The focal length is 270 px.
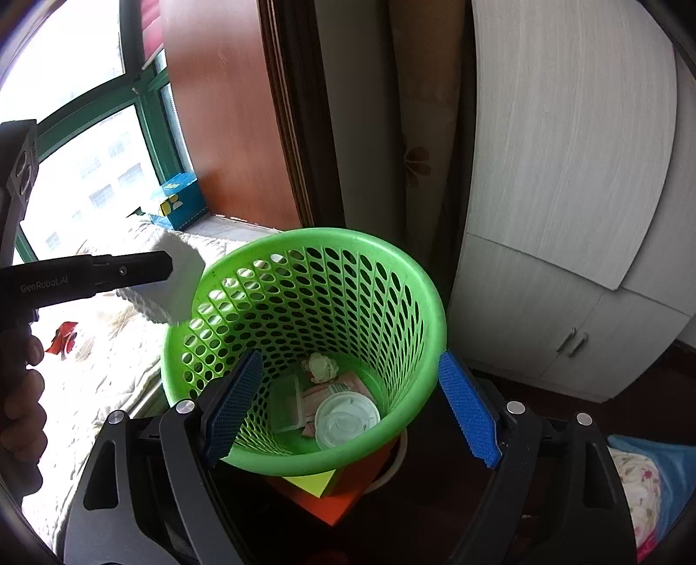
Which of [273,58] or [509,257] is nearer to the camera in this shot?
[273,58]

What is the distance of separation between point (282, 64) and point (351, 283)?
299 mm

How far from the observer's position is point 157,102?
57.9 centimetres

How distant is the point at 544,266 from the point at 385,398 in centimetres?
39.8

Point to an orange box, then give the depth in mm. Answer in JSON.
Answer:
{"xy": [335, 499], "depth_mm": 344}

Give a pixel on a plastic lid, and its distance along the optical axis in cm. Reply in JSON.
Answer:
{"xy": [345, 424], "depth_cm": 35.6}

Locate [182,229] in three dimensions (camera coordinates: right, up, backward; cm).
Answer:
(-38.8, 11.9, -52.3)

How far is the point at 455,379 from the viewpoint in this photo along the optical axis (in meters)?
0.098

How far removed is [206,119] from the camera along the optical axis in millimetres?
348

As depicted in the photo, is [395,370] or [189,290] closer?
[189,290]

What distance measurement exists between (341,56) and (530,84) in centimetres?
29.5

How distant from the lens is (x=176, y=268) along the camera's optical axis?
155 mm

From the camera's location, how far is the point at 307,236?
1.058 feet

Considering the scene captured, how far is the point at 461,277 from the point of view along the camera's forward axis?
1.902 feet

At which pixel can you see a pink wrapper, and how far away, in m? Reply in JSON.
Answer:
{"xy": [330, 389], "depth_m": 0.399}

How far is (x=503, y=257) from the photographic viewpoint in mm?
483

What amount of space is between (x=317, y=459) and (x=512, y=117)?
0.487 meters

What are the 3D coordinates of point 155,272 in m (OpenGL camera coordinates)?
(-0.120, 0.005, -0.133)

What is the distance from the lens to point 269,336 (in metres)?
0.380

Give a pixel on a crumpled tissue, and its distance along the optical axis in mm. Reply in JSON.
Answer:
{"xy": [322, 367], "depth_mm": 399}
